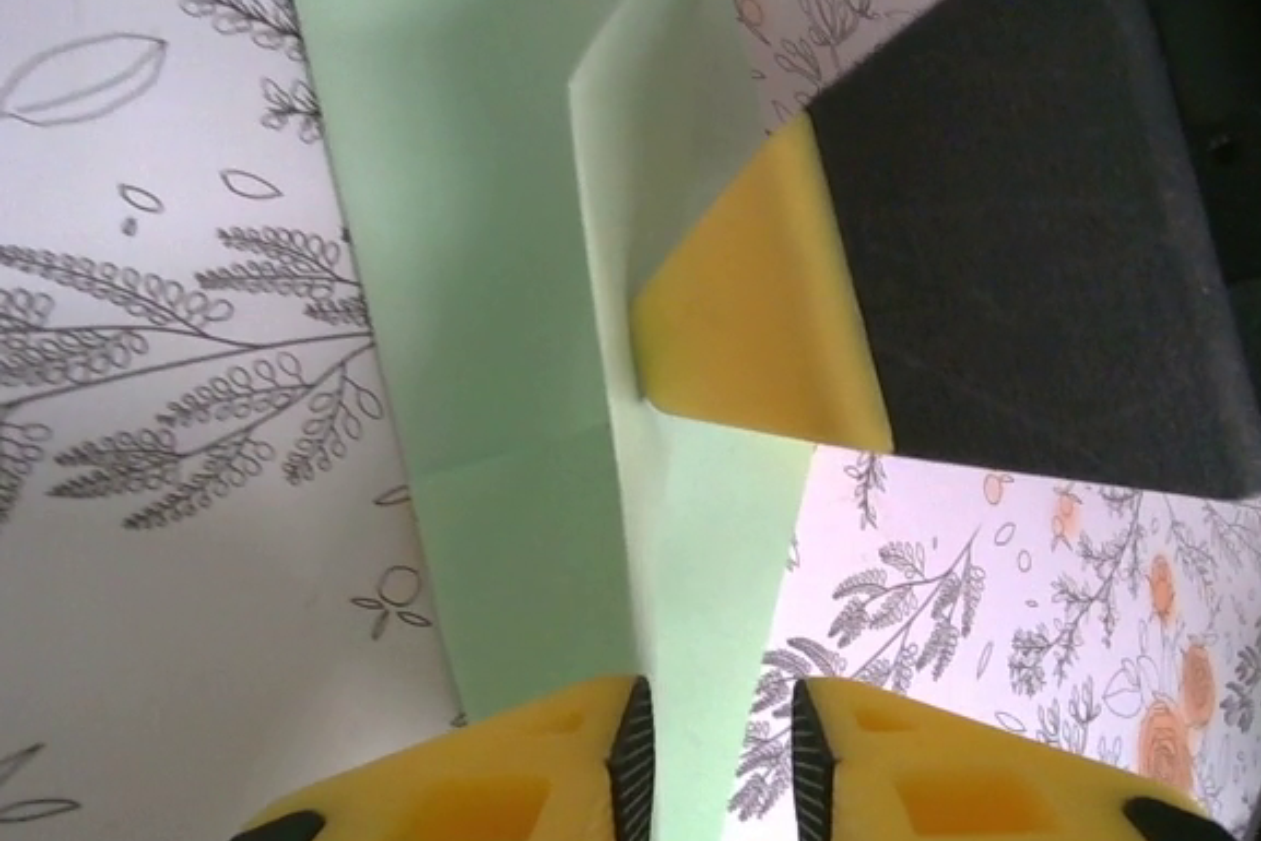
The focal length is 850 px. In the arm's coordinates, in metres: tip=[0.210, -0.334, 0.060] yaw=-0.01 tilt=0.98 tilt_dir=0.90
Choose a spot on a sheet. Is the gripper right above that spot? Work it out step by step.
Sheet: at (470, 295)
Going straight down, the gripper lands at: (521, 697)
Offset right in the image ≈ -0.013 m
Offset up in the image ≈ 0.059 m
Image right, in the arm's axes = (cos(yaw), sin(yaw)) = (cos(-0.01), sin(-0.01)) = (1.000, -0.010)
Image up, in the arm's axes = (-sin(yaw), cos(yaw)) = (0.010, 1.000)
Move = offset right * image right + offset up * image up = -0.013 * (1.000, -0.010) + 0.059 * (0.010, 1.000) = (-0.012, 0.059) m
New position = tip + move = (0.210, -0.334) + (-0.012, 0.059) = (0.198, -0.275) m
Distance to move = sqrt((-0.012)^2 + 0.059^2) = 0.060 m
Lined up (within 0.02 m)? 0.060 >= 0.02, so no
